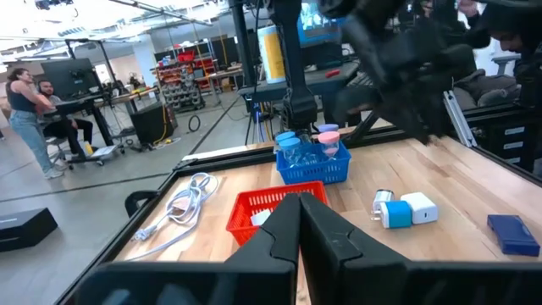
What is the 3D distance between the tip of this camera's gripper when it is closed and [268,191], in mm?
377

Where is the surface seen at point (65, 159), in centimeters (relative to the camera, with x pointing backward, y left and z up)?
(-384.4, 294.1, -6.6)

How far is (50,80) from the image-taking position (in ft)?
10.62

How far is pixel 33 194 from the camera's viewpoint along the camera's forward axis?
3.31 metres

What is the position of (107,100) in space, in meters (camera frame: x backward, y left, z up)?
(-3.871, 2.365, 0.776)

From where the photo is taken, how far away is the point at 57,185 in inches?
135.94

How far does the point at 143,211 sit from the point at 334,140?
0.43 metres

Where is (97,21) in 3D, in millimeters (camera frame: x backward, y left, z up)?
(-4341, 2809, 2133)

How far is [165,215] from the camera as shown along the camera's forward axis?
1.845ft

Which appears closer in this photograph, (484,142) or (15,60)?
(484,142)

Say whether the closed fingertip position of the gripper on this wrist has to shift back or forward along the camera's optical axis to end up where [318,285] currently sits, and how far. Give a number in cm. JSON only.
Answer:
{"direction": "back", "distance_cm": 3.4}

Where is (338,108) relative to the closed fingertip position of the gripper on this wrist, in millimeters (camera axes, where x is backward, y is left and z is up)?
(-235, -71, 78)

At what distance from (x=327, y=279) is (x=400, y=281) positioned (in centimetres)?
3.4

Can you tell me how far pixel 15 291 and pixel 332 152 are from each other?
91.59 inches

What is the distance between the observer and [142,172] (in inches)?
129.69

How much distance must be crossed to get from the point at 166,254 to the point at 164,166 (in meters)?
3.08

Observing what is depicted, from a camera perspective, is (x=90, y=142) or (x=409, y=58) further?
(x=90, y=142)

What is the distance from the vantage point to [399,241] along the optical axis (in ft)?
1.25

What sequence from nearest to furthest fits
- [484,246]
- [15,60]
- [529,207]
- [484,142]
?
1. [484,246]
2. [529,207]
3. [484,142]
4. [15,60]

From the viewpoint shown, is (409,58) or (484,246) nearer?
(409,58)

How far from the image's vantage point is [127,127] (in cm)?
454.0

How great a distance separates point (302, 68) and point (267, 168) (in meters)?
0.26

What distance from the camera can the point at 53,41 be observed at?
4.31 metres

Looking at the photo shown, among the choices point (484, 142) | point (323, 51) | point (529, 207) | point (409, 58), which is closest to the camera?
point (409, 58)

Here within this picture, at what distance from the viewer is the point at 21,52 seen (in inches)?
167.83

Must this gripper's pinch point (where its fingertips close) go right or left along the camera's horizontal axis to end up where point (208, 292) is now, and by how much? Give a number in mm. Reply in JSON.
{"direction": "left", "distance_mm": 18}

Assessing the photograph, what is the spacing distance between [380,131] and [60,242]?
2.59 meters
